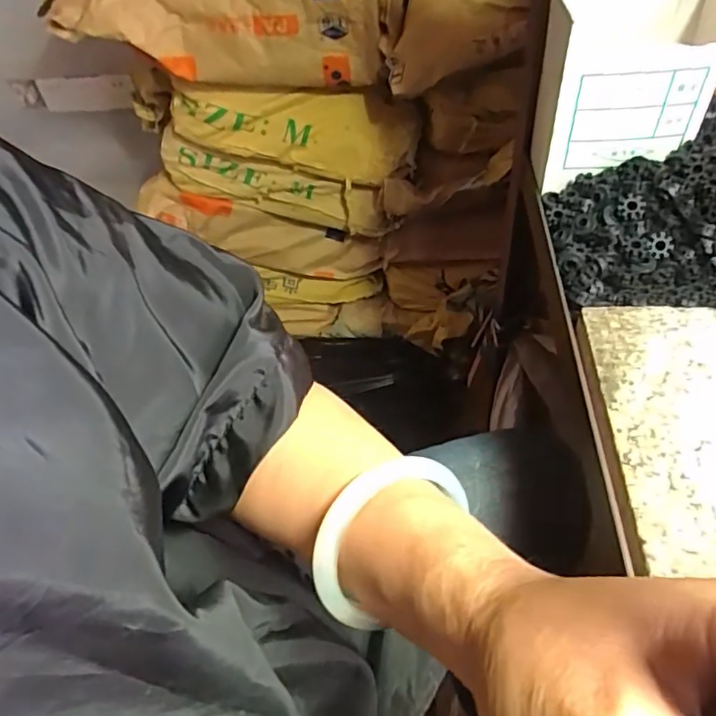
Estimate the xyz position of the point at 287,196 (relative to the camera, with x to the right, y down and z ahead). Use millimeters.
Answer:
(-141, -332, 1137)

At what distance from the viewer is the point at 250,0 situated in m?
0.845

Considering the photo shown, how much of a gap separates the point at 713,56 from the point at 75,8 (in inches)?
35.47

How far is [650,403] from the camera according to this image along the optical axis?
1.083 feet

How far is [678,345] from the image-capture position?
0.355 metres

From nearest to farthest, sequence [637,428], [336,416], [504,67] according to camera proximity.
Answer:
[336,416]
[637,428]
[504,67]

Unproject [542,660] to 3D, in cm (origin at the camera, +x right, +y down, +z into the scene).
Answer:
(4.1, 6.7, 12.9)

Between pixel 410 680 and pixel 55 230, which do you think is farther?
pixel 410 680

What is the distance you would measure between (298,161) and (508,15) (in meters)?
0.438

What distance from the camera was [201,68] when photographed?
3.123 ft

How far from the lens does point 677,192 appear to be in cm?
41.7

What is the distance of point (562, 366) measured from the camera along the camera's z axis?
74.8cm

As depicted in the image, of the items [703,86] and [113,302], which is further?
[703,86]

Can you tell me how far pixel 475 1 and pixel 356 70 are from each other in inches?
8.17

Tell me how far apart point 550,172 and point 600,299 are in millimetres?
132

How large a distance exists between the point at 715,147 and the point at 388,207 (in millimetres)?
655

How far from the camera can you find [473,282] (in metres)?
1.269

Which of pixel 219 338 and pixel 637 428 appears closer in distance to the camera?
pixel 219 338

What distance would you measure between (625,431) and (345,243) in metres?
1.000

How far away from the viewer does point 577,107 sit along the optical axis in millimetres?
421

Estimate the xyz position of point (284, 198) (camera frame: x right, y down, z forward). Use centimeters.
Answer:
(-14.8, -32.9, 114.2)

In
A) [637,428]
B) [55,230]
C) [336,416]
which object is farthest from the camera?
[637,428]

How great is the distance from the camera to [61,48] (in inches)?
58.66
